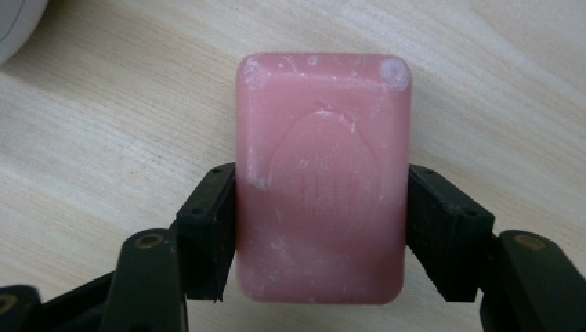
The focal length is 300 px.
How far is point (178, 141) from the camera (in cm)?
11.8
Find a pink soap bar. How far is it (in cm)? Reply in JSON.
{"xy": [324, 103], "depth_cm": 7.1}
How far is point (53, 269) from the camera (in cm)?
12.6
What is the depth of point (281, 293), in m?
0.081
